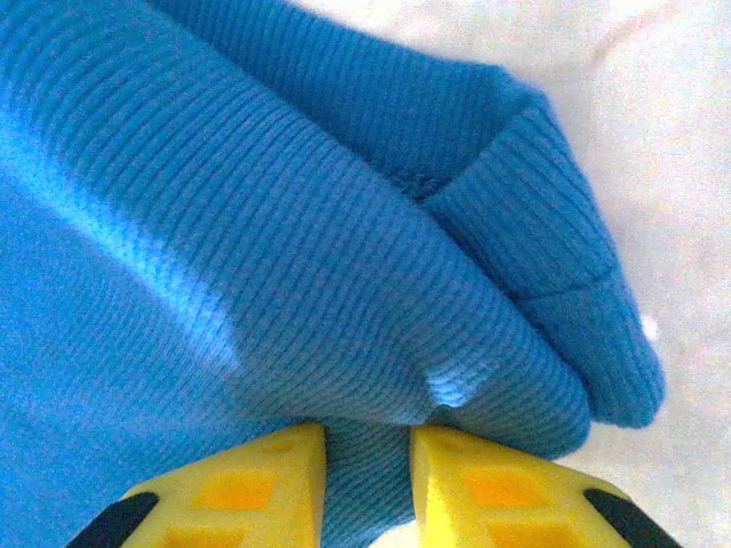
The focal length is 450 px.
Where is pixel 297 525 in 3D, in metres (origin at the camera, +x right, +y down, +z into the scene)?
(-0.009, 0.034, 0.061)

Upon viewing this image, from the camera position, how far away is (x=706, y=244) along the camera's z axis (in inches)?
2.76

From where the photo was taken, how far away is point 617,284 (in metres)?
0.072

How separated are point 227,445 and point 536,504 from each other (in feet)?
0.203

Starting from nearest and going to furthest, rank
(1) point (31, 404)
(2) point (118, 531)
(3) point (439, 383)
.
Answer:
(2) point (118, 531) < (3) point (439, 383) < (1) point (31, 404)

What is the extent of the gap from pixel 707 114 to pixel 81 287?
117 millimetres

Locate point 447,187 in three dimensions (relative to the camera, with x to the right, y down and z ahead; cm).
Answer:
(1.5, -1.5, 7.6)

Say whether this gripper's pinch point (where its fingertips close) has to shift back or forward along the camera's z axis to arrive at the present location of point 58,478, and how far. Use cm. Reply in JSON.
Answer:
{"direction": "forward", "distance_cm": 2.4}

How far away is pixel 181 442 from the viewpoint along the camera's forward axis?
0.325 feet

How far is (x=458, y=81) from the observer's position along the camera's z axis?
7.4cm

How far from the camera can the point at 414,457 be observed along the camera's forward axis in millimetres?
86

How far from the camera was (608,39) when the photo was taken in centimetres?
6.4

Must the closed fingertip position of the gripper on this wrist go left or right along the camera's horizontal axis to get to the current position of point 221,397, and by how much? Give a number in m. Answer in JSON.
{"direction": "left", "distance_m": 0.028}

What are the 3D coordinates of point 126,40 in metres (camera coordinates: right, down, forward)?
(-0.034, -0.035, 0.065)

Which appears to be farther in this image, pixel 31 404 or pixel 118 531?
pixel 31 404

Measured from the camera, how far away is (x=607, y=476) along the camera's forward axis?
9.1 cm

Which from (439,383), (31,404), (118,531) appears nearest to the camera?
(118,531)

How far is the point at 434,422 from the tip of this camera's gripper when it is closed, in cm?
1.6

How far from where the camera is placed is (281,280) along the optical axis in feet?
0.224

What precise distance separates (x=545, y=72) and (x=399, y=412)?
0.060m

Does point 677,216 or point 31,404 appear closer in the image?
point 677,216

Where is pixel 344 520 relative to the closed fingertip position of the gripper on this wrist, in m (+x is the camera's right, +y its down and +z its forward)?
(-0.005, 0.016, 0.000)

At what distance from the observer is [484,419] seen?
77 millimetres

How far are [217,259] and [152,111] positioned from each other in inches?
0.93

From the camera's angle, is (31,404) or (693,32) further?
(31,404)

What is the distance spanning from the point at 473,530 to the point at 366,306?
0.110 feet

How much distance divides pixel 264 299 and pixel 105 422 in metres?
0.066
